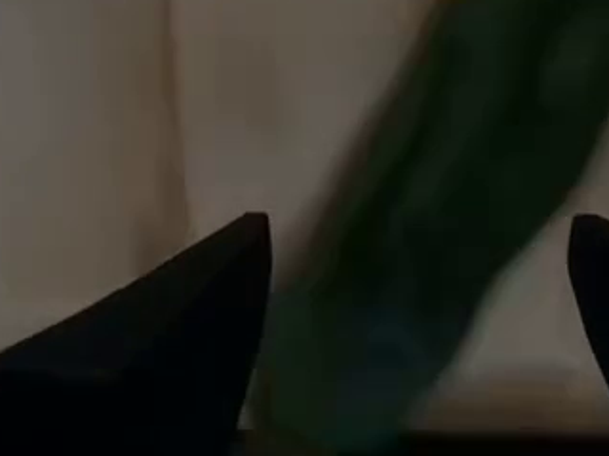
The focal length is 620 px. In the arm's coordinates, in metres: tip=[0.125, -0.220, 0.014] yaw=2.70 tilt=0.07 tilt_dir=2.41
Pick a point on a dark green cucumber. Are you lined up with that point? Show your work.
Dark green cucumber: at (522, 116)
Spot straight below the gripper: (413, 189)
Error right in the picture ≈ 0.022 m
Error up in the picture ≈ 0.016 m
Picture right, in the arm's axes = (cos(yaw), sin(yaw)) = (cos(2.70), sin(2.70)) = (-0.904, 0.427)
Picture up, in the arm's axes = (-sin(yaw), cos(yaw)) = (-0.427, -0.904)
Move = error right × picture right + error up × picture up = 0.022 × (-0.904, 0.427) + 0.016 × (-0.427, -0.904) = (-0.027, -0.005) m
Target = tip + move = (0.125, -0.220) + (-0.027, -0.005) = (0.098, -0.225) m
Length of the move = √((-0.027)² + (-0.005)²) = 0.027 m
Lined up (within 0.02 m)? 0.027 ≥ 0.02, so no
